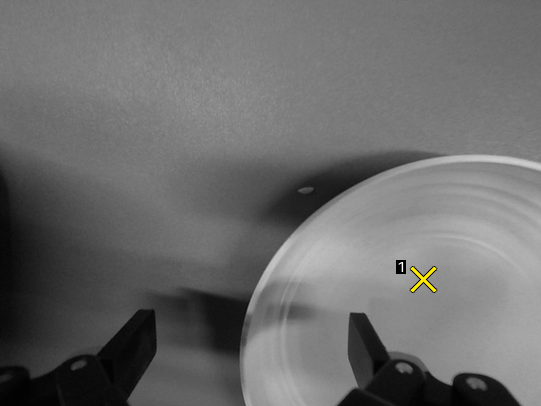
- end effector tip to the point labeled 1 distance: 9.3 centimeters.
